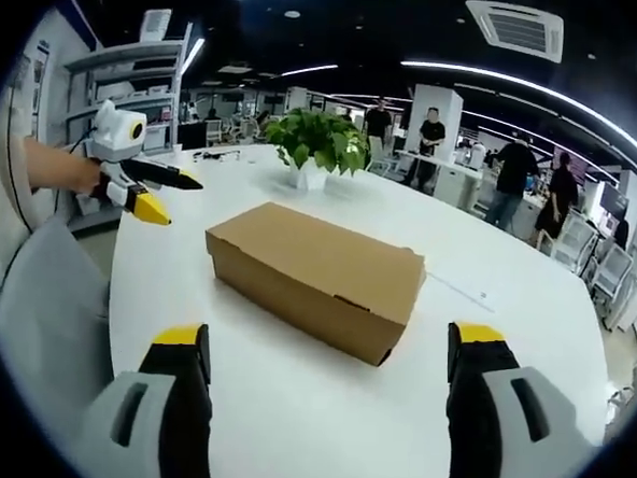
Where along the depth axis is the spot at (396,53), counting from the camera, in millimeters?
I'd say 2966 mm.

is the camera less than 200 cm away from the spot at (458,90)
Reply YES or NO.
NO.

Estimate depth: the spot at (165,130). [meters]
Maybe 1.712 m.

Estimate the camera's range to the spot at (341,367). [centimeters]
Depth: 24.5 cm.

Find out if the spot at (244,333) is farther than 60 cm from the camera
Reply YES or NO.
NO.

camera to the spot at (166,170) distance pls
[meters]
I'd say 0.277 m.

